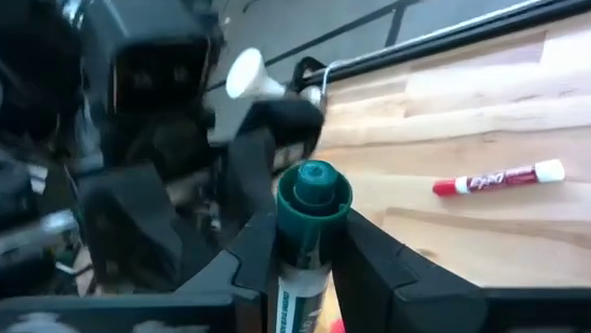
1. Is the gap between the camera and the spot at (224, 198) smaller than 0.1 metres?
no
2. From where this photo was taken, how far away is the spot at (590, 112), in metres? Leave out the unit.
0.333
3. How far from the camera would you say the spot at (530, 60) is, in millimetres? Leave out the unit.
394
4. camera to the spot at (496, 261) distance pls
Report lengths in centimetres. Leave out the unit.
34.5
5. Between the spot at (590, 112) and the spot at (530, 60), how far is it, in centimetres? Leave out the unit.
9.2
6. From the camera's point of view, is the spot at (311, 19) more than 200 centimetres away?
yes
